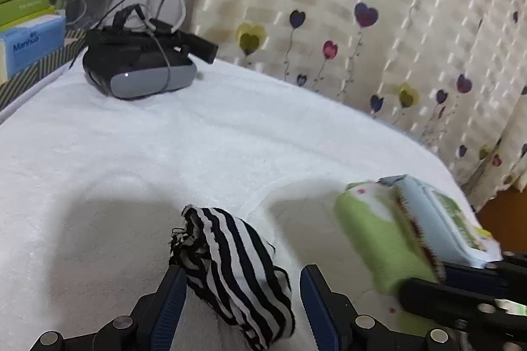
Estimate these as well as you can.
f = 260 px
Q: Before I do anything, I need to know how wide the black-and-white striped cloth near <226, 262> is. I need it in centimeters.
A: 4.6 centimeters
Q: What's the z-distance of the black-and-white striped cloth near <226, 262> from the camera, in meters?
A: 0.128 meters
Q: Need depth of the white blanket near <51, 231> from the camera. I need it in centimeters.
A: 14.5 centimeters
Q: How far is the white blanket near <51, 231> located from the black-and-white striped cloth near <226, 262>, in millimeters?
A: 125 millimeters
